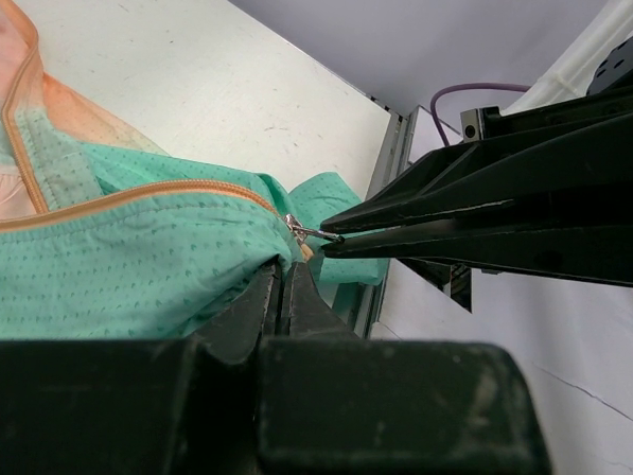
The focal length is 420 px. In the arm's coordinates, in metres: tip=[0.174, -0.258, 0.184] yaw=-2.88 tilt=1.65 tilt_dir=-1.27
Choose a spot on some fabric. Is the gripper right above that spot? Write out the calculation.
Fabric: pixel (106, 236)
Spot straight below the gripper: (167, 421)
Error right in the picture ≈ -0.066 m
Error up in the picture ≈ 0.033 m
Picture right, in the arm's axes = (cos(yaw), sin(yaw)) = (cos(-2.88), sin(-2.88)) = (-0.966, -0.259)
Picture up, in the arm's axes = (-sin(yaw), cos(yaw)) = (0.259, -0.966)
Move = error right · picture right + error up · picture up = -0.066 · (-0.966, -0.259) + 0.033 · (0.259, -0.966) = (0.072, -0.015) m
Goal = tip + move = (0.174, -0.258) + (0.072, -0.015) = (0.246, -0.273) m
Length of the move = √(0.072² + (-0.015)²) = 0.074 m
Lined up (within 0.02 m)? 0.074 ≥ 0.02, so no
